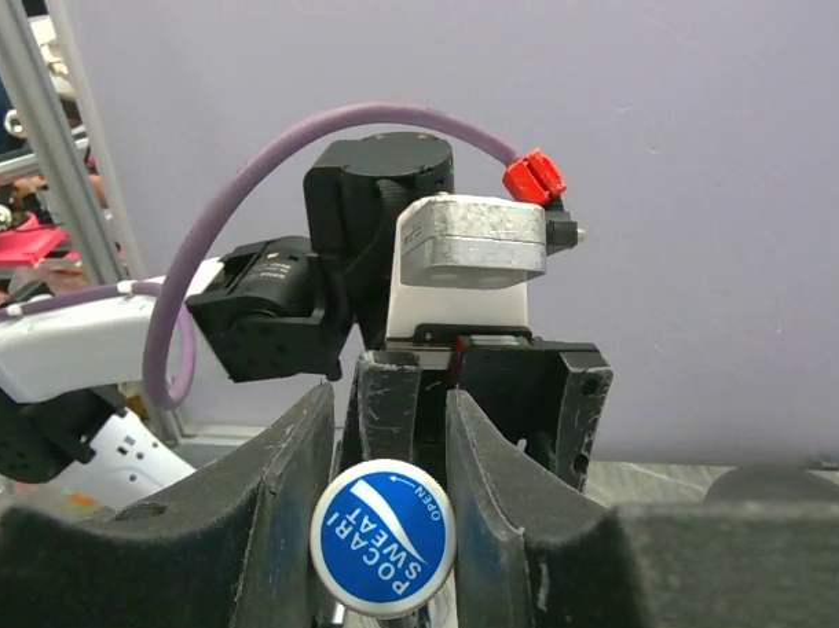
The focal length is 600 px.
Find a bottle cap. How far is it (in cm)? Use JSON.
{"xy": [383, 516], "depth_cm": 11.9}
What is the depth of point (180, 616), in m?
0.06
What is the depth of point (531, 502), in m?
0.08
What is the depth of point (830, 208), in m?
0.60
